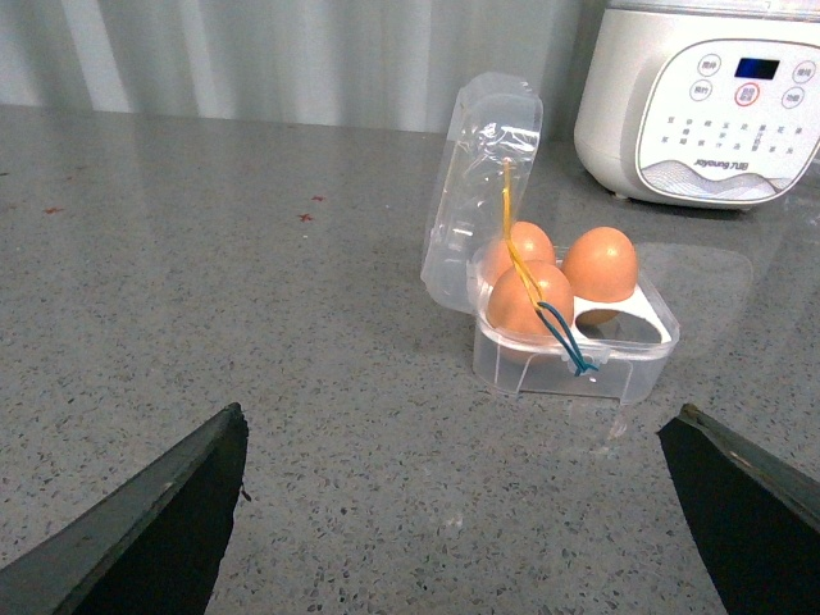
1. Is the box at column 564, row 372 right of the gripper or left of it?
right
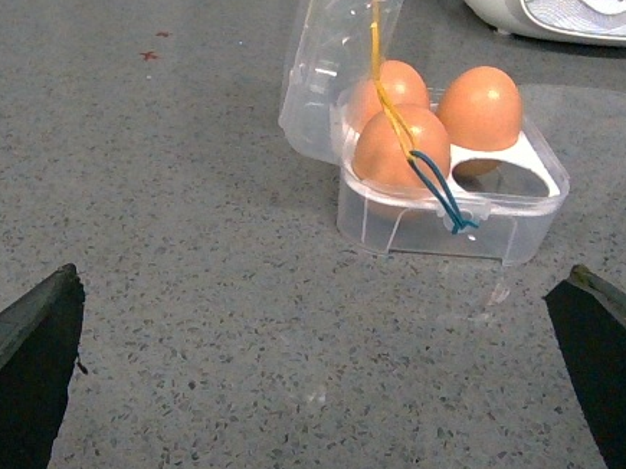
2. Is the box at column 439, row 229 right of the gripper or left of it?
right
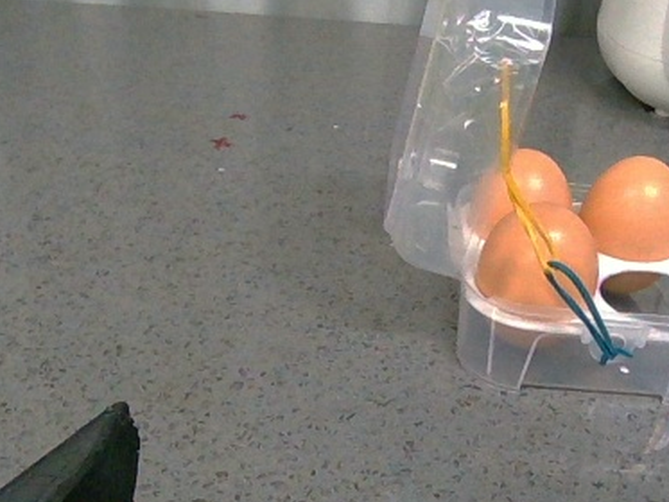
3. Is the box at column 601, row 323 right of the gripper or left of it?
right
